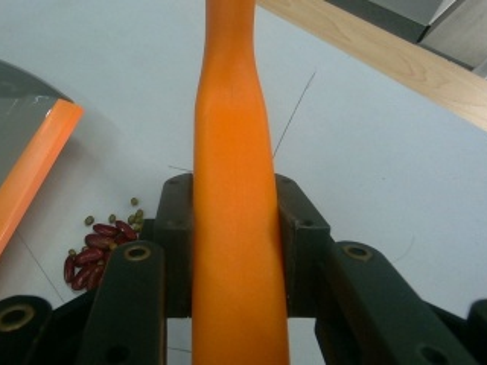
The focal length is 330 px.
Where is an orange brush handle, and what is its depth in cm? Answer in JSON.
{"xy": [239, 311], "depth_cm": 7.4}
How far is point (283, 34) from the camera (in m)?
0.311
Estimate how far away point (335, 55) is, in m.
0.296
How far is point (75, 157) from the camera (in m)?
0.225
